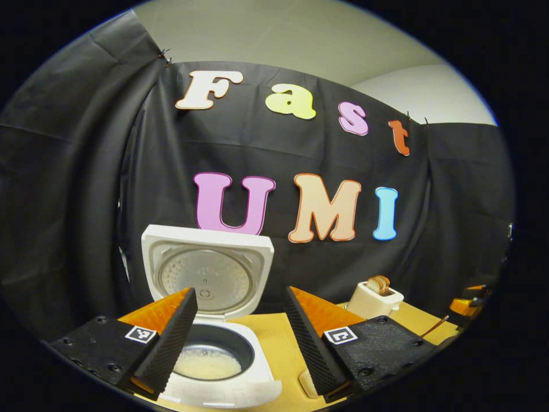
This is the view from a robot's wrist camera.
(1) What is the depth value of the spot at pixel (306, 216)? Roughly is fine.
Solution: 28 inches
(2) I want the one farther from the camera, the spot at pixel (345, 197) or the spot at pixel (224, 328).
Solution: the spot at pixel (345, 197)
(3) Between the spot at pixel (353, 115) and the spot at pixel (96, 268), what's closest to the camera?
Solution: the spot at pixel (96, 268)
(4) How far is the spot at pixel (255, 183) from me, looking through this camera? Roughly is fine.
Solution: 26 inches
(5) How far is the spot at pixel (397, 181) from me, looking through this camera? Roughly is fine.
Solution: 31 inches
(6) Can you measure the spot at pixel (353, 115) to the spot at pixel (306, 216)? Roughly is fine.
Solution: 24 inches
